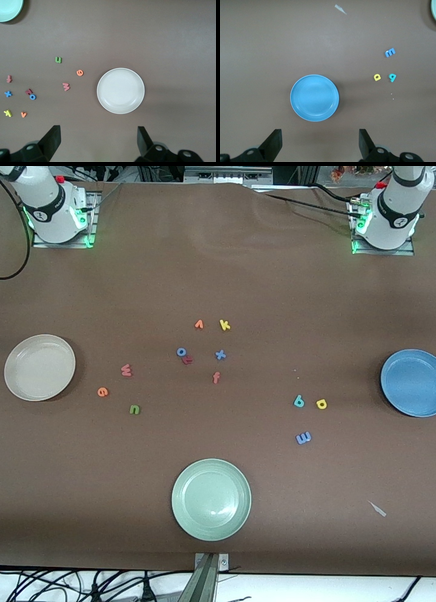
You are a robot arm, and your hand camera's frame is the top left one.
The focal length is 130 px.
Prompt: Farther one, pixel (38, 20) or pixel (56, 140)?
Response: Pixel (38, 20)

Prompt: How far from pixel (102, 73) is the beige plate near (121, 90)?
Response: About 11 cm

Prompt: What's the camera's distance to pixel (54, 16)?
Response: About 52 cm

